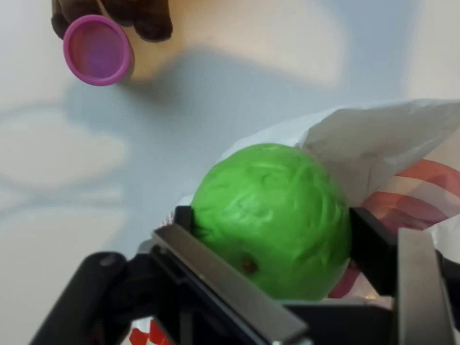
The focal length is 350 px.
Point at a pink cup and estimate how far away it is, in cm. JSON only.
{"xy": [96, 43], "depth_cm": 26.4}
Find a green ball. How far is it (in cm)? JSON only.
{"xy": [271, 210], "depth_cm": 12.9}
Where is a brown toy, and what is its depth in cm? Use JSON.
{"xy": [156, 29], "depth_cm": 29.1}
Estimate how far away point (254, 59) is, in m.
0.321
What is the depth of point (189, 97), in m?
0.329
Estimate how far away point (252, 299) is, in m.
0.085
